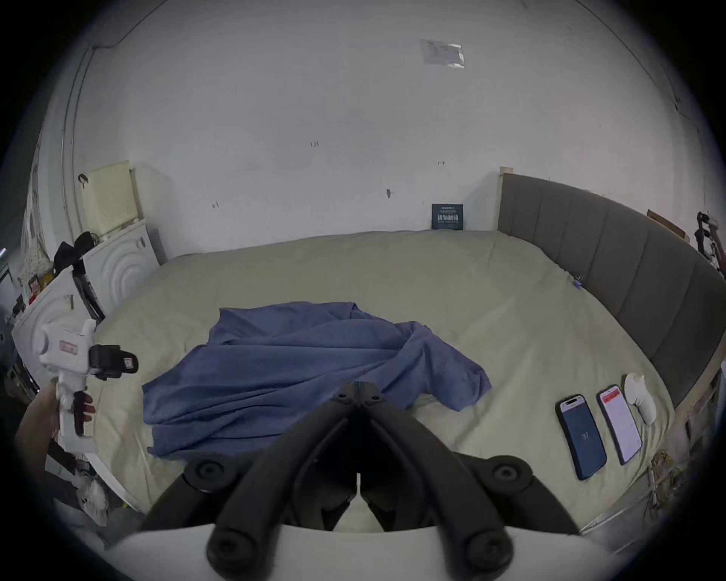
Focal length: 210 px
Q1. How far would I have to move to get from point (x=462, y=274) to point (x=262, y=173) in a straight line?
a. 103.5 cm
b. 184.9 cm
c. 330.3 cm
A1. a

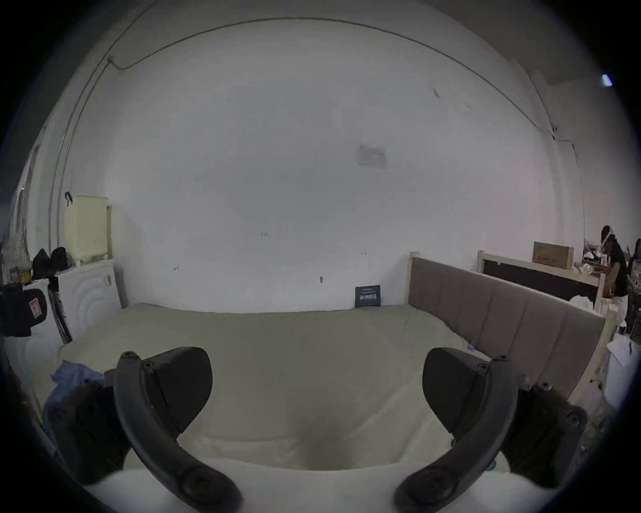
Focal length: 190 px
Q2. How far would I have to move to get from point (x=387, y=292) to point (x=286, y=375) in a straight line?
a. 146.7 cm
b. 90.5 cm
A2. b

